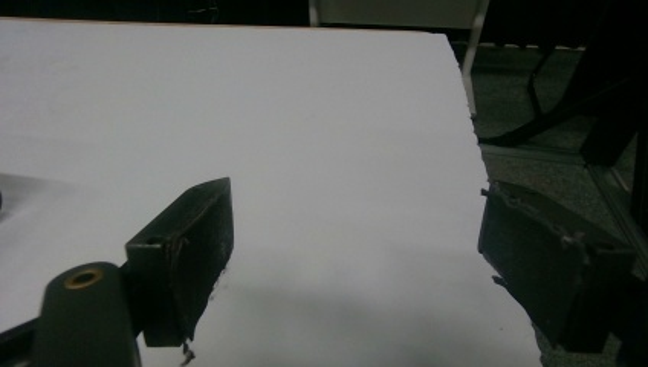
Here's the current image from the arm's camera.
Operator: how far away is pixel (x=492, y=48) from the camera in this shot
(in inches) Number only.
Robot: 81.5
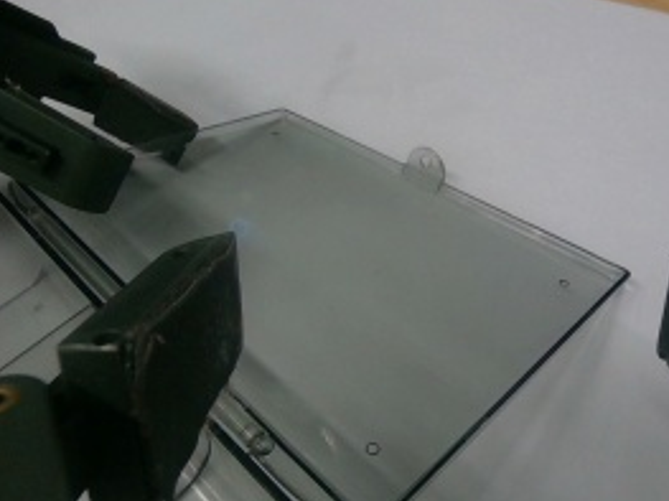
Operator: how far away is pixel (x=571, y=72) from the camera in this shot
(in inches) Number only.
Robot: 10.4
